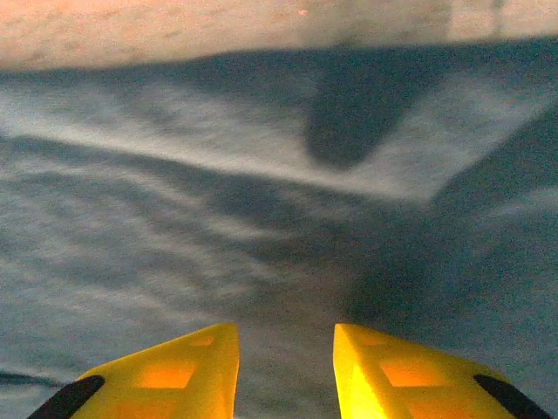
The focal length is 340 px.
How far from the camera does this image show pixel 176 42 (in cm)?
7.6

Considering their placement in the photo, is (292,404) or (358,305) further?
(292,404)

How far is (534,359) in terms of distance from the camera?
9.1 cm

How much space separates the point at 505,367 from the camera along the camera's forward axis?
9.4 cm

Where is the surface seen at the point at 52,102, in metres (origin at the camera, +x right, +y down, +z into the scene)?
(-0.060, -0.029, 0.089)

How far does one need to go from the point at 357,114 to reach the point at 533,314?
0.068 m

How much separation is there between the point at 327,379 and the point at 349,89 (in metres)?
0.090

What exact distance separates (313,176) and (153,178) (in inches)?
1.71

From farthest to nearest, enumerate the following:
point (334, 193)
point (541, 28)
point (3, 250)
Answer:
point (3, 250) > point (334, 193) > point (541, 28)

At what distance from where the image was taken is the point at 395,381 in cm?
6.2

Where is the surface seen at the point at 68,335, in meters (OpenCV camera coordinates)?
(-0.083, 0.048, 0.133)

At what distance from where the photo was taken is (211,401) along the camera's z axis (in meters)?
0.065

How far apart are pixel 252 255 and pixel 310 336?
0.107 feet

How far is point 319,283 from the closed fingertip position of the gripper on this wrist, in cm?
1.8

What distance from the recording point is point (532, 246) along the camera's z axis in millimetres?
78

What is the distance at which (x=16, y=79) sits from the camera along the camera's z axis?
0.088 meters

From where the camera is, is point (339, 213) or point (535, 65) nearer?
point (535, 65)

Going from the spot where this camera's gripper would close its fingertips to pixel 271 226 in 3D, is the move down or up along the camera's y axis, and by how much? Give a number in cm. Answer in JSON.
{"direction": "up", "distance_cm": 3.1}

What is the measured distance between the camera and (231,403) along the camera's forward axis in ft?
0.283

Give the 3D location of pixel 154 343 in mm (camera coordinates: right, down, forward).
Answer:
(-46, 47, 123)

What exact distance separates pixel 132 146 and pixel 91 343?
0.088 meters

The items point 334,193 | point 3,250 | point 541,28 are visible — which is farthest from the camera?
point 3,250

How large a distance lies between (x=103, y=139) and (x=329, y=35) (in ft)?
0.208

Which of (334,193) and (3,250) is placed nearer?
(334,193)

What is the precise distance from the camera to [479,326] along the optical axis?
0.090 meters

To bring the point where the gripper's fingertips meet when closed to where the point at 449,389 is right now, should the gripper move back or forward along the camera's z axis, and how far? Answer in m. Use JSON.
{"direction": "back", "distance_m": 0.034}

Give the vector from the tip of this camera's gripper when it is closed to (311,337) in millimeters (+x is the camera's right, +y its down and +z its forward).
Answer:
(8, 4, 12)
